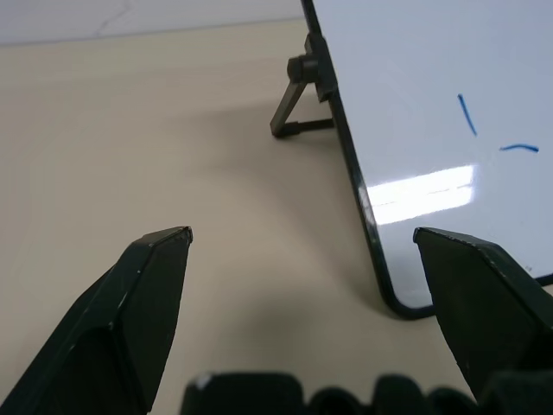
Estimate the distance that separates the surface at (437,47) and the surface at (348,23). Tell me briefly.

46 millimetres

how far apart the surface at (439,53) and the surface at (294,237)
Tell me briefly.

119 millimetres

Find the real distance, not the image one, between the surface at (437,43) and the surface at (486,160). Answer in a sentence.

It comes to 64 millimetres.

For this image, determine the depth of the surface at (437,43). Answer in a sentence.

Its depth is about 170 millimetres.

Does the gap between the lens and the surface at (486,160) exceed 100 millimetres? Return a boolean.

True

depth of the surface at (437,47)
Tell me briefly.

About 170 millimetres from the camera.

